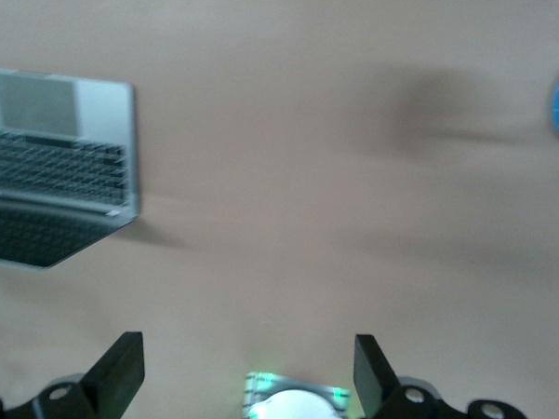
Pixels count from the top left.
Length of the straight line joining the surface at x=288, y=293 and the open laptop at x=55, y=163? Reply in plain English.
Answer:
The distance is about 438mm.
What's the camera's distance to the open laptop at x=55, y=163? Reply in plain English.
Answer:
The open laptop at x=55, y=163 sits about 573mm away.
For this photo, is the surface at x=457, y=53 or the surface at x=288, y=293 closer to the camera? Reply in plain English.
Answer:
Closer: the surface at x=457, y=53
